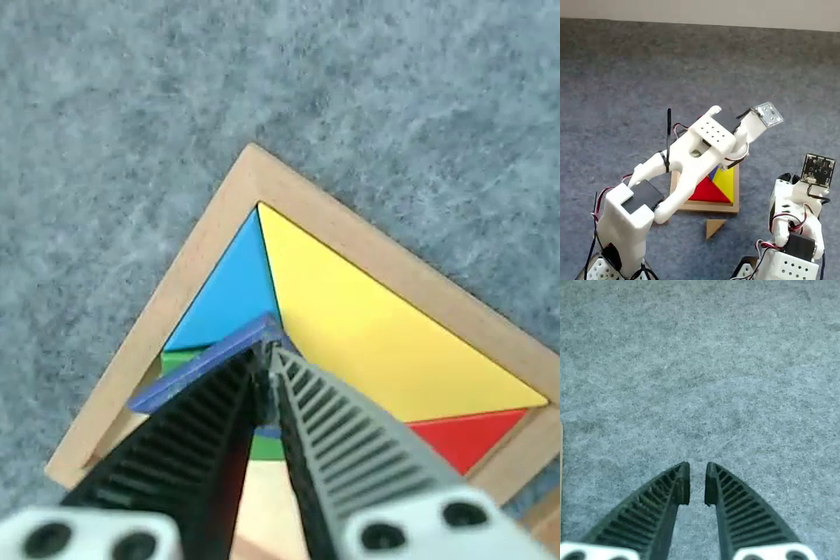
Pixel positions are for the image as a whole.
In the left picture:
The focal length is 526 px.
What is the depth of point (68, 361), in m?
0.16
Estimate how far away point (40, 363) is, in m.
0.16
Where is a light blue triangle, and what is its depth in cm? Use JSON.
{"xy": [231, 293], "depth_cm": 14.0}
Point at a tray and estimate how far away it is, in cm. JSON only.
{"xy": [218, 210], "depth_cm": 13.3}
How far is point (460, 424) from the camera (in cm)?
15.0
